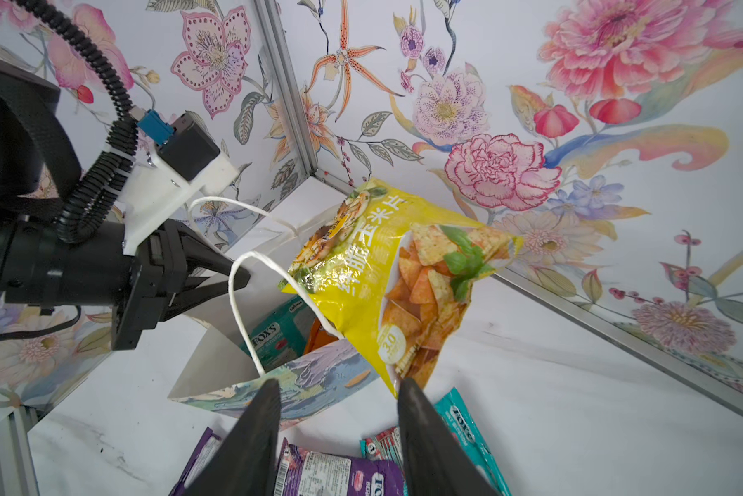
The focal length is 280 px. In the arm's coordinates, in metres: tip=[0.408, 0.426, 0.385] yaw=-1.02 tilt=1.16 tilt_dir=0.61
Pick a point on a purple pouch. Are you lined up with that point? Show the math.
Purple pouch: pixel (312, 474)
Where the gripper would land if lowered straight down: (374, 455)
Error right in the picture ≈ -0.081 m
Error up in the picture ≈ -0.017 m
Picture right, in the arm's axes = (cos(yaw), sin(yaw)) = (cos(-1.02), sin(-1.02)) = (0.523, -0.852)
Picture up, in the arm's axes = (-sin(yaw), cos(yaw)) = (0.852, 0.523)
Move = error right * picture right + error up * picture up = -0.081 * (0.523, -0.852) + (-0.017) * (0.852, 0.523) = (-0.057, 0.060) m
Target = tip + move = (0.408, 0.426) + (-0.057, 0.060) = (0.351, 0.486) m
Distance to move = sqrt((-0.057)^2 + 0.060^2) = 0.083 m
Lined up (within 0.02 m)? 0.083 >= 0.02, so no
